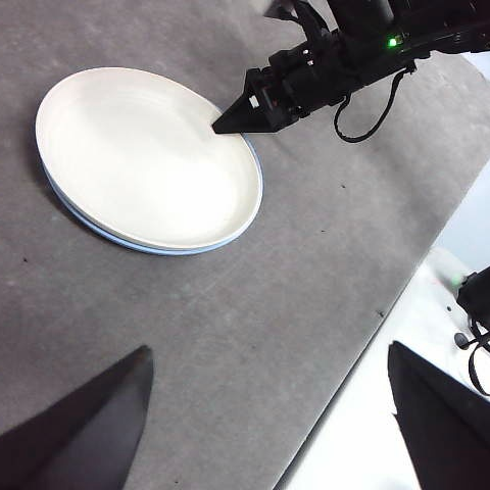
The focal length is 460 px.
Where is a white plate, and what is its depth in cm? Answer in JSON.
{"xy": [134, 155], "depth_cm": 44.1}
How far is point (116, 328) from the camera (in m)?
0.36
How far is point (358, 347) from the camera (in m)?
0.45
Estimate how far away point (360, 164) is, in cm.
59.2
